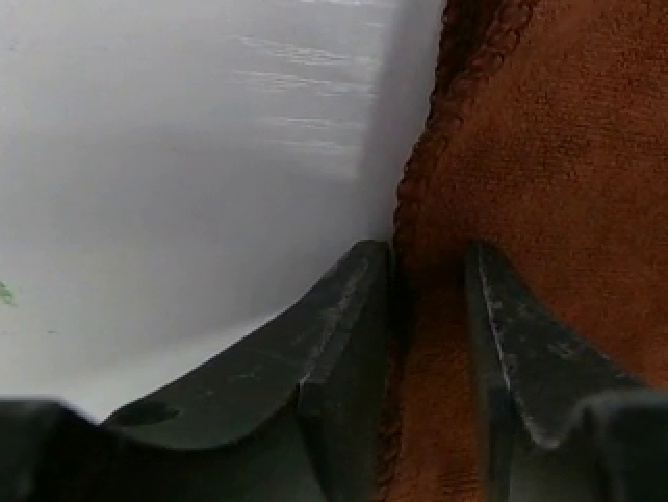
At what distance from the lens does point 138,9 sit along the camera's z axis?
0.387ft

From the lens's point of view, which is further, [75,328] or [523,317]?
[75,328]

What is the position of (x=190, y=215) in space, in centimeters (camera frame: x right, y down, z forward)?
(-2.3, -0.6, 13.5)

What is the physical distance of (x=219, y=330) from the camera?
0.15 metres

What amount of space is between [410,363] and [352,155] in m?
0.04

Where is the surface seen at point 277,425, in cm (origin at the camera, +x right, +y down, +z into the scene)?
(-0.4, 1.4, 7.1)

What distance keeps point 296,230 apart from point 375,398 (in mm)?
40

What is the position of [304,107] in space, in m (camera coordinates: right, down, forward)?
(-0.005, -0.023, 0.132)

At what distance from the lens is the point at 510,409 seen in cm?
7.4

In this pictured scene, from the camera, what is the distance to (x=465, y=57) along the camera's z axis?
0.428ft

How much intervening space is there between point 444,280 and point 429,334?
0.01 m

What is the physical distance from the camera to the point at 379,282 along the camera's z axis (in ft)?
0.40

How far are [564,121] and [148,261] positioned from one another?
7.4 cm

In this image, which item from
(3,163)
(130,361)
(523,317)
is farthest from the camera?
(130,361)

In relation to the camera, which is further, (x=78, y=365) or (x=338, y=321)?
(x=78, y=365)

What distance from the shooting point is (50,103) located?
12.1cm

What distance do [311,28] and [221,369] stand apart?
59mm

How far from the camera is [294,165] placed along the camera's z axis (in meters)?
0.14

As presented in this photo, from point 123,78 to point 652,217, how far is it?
0.327 ft

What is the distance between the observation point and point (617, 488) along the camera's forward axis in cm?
3.2

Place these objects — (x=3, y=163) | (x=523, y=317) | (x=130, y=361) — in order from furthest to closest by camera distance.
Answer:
1. (x=130, y=361)
2. (x=3, y=163)
3. (x=523, y=317)

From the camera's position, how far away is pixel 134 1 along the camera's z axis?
0.12 m

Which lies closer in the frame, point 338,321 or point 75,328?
point 338,321
